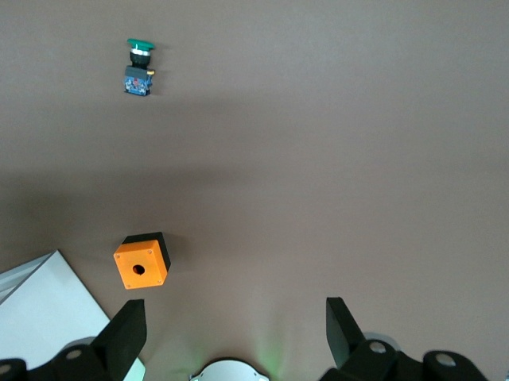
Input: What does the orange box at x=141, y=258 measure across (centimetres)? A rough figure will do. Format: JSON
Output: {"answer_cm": 10}
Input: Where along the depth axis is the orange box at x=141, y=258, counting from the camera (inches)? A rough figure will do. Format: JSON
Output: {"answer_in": 21}
